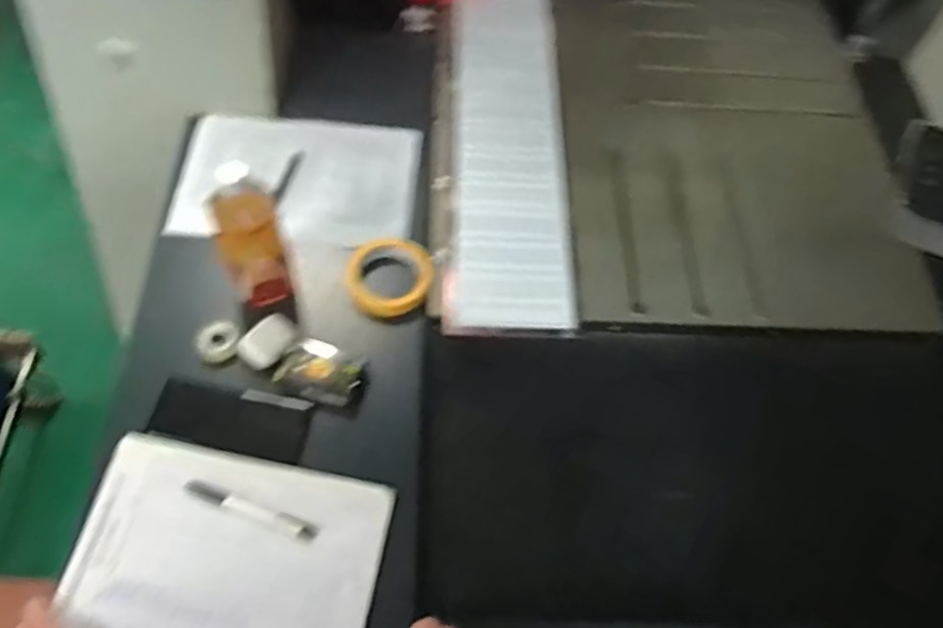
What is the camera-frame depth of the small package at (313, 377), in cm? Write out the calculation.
Opposite edges: (280, 362), (362, 391)
True size across the line of sight: about 9.6 cm
Apparent size = sqrt((362 - 280)^2 + (391 - 362)^2) = 87 px
Focal length: about 670 px
Depth = focal length * true size / apparent size = 670 * 9.6 / 87 = 73.9 cm
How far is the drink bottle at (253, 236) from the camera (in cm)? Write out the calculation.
Opposite edges: (228, 162), (258, 322)
True size across the line of sight: about 17.4 cm
Apparent size = sqrt((258 - 228)^2 + (322 - 162)^2) = 163 px
Depth = focal length * true size / apparent size = 670 * 17.4 / 163 = 71.5 cm
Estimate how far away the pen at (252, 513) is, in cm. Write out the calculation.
Opposite edges: (186, 483), (316, 536)
True size across the line of sight: about 14.0 cm
Apparent size = sqrt((316 - 186)^2 + (536 - 483)^2) = 140 px
Depth = focal length * true size / apparent size = 670 * 14.0 / 140 = 67.0 cm
